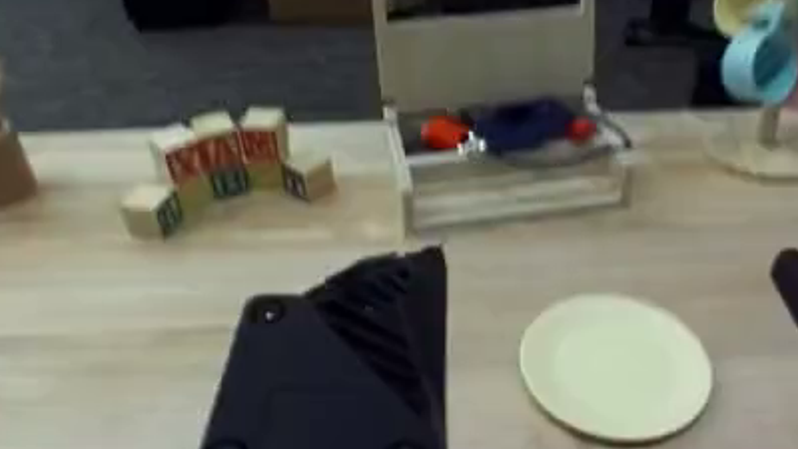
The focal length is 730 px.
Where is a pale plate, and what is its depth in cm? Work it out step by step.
Location: (615, 362)
Endpoints: (523, 338), (706, 399)
Size in pixels = sqrt((706 - 523)^2 + (399 - 338)^2) = 193 px
True size: about 11.4 cm
Distance = focal length * true size / size in pixels = 730 * 11.4 / 193 = 43.1 cm
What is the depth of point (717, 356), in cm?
45.7
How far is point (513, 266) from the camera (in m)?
0.53
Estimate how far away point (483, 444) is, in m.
0.41
